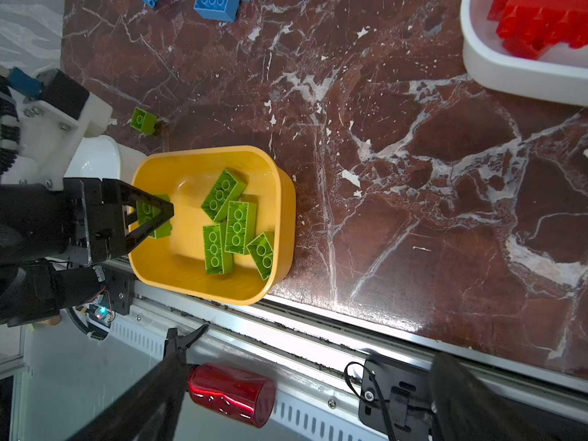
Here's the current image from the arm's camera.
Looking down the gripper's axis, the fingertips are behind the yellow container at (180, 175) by 0.309 m.
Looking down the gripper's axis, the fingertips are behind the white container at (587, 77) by 0.121 m.
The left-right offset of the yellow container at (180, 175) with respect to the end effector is 0.185 m to the left.
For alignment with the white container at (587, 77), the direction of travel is right.
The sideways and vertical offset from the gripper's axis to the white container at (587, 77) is 0.186 m to the right and 0.093 m up.
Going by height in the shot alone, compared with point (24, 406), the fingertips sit higher.
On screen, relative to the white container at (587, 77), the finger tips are lower.
